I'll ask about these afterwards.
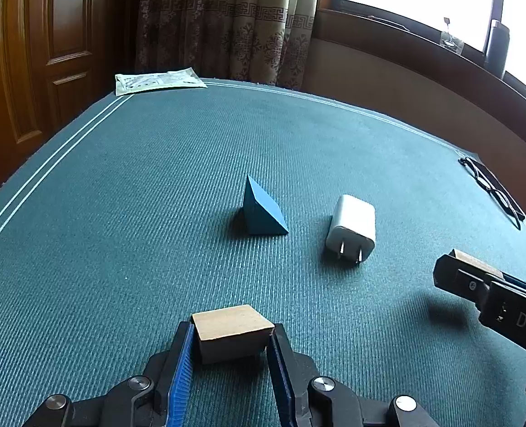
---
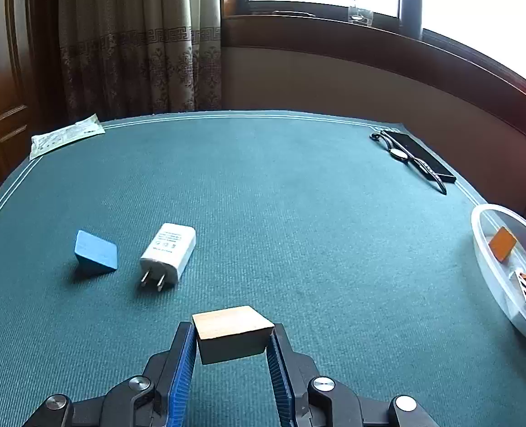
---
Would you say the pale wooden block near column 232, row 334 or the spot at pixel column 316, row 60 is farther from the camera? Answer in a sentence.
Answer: It would be the spot at pixel column 316, row 60.
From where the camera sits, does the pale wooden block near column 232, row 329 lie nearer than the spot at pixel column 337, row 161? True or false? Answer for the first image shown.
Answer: True
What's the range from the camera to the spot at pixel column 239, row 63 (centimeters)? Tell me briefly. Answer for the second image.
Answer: Close to 81.6 centimetres.
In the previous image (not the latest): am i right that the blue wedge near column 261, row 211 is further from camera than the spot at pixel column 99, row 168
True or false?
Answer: False
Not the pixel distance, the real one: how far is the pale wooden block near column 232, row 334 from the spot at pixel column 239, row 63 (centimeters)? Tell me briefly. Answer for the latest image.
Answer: approx 89.3 centimetres
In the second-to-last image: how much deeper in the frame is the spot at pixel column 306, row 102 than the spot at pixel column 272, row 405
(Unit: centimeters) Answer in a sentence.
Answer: My estimate is 34.2 centimetres.
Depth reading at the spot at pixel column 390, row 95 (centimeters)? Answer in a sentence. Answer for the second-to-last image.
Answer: I'd estimate 72.8 centimetres.
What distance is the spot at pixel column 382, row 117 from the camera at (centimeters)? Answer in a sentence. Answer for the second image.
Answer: I'd estimate 71.4 centimetres.
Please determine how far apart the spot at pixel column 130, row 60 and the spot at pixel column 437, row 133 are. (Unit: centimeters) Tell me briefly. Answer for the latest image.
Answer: Just about 96.3 centimetres.
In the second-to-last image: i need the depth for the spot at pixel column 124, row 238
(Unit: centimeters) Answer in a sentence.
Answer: Its depth is about 15.7 centimetres.
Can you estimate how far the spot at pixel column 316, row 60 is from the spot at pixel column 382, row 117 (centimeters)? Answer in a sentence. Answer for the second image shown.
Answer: It comes to 24.2 centimetres.
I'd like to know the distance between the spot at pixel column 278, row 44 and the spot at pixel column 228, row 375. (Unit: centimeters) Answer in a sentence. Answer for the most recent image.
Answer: It comes to 84.9 centimetres.
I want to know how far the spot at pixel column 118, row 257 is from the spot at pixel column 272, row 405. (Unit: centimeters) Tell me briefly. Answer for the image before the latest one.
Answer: Just about 11.6 centimetres.
